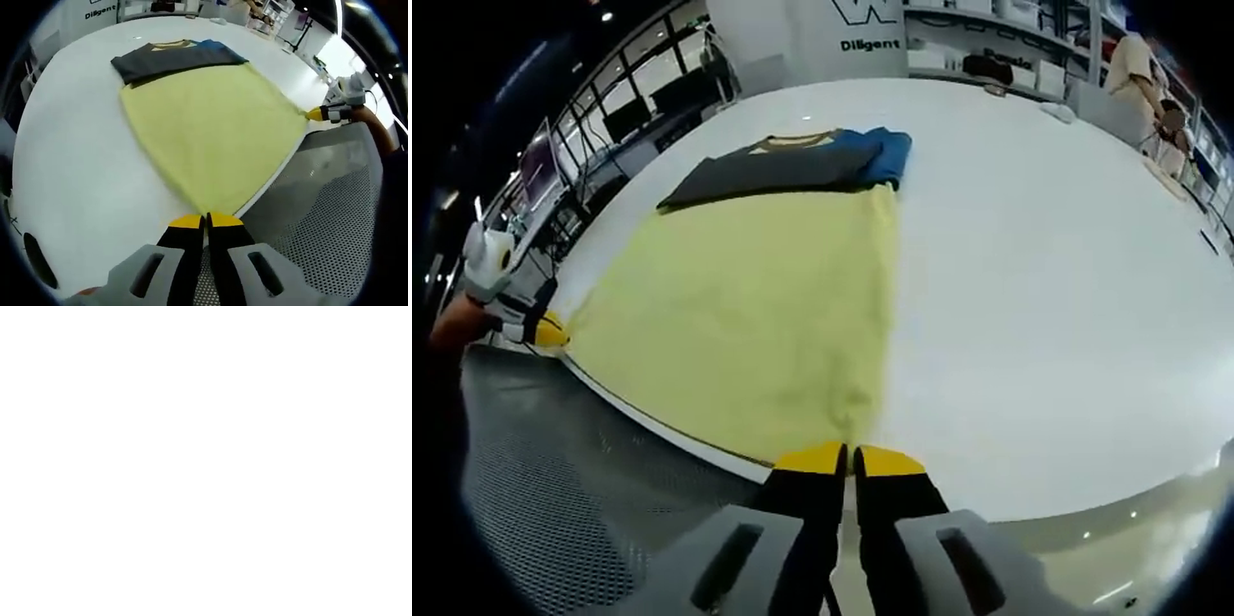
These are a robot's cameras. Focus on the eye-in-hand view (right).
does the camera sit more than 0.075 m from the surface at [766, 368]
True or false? true
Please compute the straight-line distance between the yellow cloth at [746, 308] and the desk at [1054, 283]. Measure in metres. 0.236
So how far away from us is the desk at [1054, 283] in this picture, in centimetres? 16.0
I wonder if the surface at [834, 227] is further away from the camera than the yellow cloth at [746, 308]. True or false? true
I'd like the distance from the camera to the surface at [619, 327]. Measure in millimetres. 204
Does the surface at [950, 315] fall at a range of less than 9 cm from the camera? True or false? false
